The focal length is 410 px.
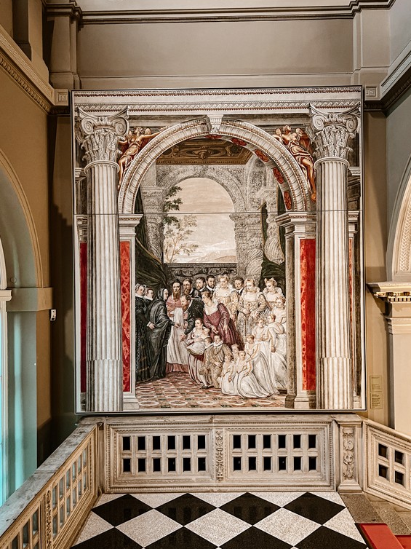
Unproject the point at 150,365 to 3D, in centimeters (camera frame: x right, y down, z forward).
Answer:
(-52, 86, 390)

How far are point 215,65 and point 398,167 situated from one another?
6.55ft

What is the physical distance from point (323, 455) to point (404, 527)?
2.64 feet

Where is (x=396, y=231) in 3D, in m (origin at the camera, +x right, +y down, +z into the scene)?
(1.79, -0.40, 3.85)

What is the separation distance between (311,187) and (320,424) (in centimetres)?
224

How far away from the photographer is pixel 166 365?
390cm

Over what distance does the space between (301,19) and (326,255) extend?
7.59ft

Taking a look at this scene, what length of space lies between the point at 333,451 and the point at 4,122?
3921 millimetres

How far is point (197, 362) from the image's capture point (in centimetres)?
391

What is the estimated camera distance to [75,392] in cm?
387

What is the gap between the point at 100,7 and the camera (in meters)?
4.00

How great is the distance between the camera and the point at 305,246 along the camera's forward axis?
13.0 ft

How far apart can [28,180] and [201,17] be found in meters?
2.27

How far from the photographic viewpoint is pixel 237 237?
12.9 feet

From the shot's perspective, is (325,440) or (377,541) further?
(325,440)

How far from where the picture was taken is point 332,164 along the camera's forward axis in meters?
3.91

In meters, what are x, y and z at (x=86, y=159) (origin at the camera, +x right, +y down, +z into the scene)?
(-1.12, -1.09, 3.92)

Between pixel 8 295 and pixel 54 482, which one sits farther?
pixel 8 295

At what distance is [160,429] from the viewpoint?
3.80 meters

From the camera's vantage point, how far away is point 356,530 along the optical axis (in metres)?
3.07

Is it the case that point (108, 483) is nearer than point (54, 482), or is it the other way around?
point (54, 482)
